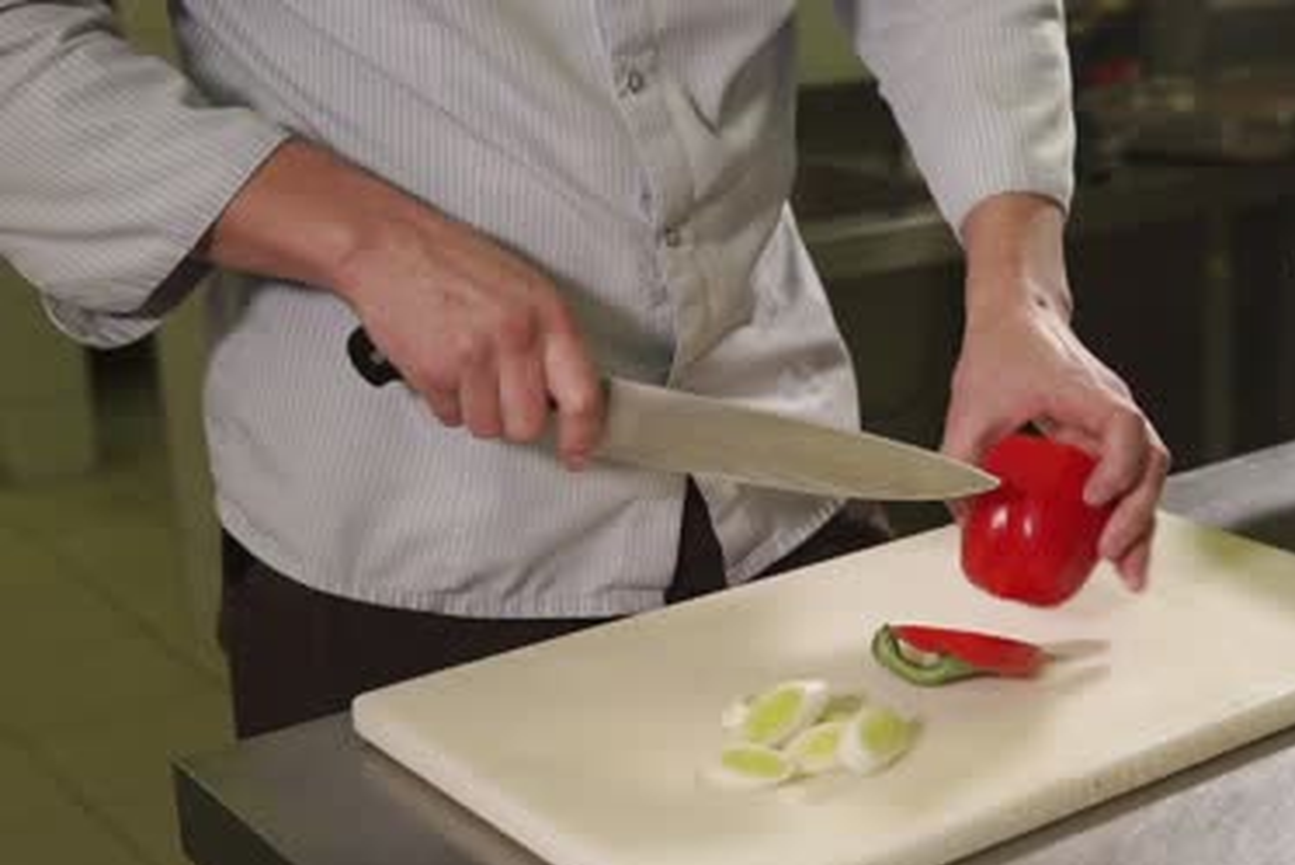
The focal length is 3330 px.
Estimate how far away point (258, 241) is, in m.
1.75
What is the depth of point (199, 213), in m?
1.75
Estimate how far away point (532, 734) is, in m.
1.67
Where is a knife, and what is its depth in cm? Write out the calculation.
Pixel: (744, 446)
Opposite edges: (355, 363), (987, 488)
Size in the image = sqrt((987 - 355)^2 + (488 - 363)^2) = 644 px
Actual size ≈ 34.0 cm
Distance = focal length * actual size / size in the image = 3330 * 34.0 / 644 = 175.8 cm
